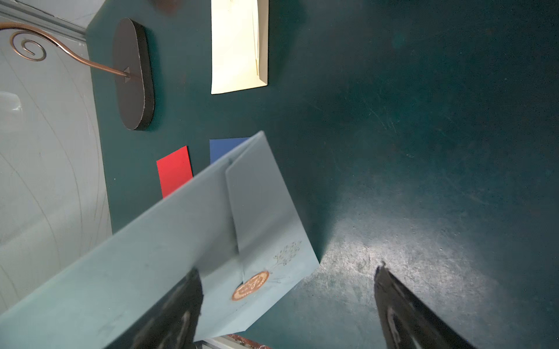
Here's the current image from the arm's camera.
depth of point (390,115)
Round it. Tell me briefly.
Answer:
Close to 8in.
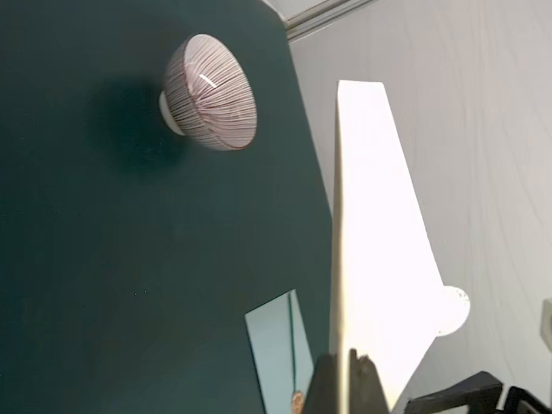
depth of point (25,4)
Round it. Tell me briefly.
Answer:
Close to 12in.
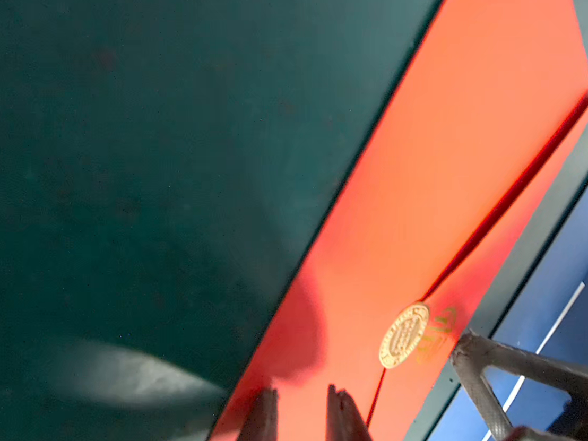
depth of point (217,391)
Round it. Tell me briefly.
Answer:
Close to 3in.
